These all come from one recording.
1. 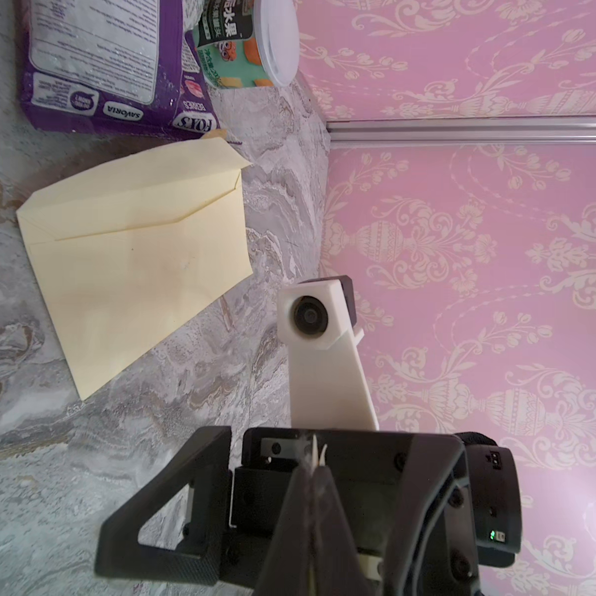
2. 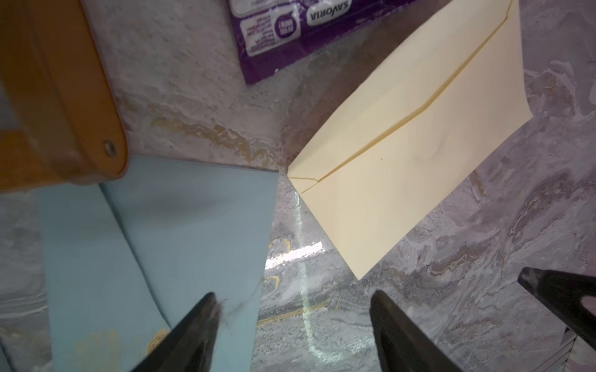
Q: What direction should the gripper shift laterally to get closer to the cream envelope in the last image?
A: right
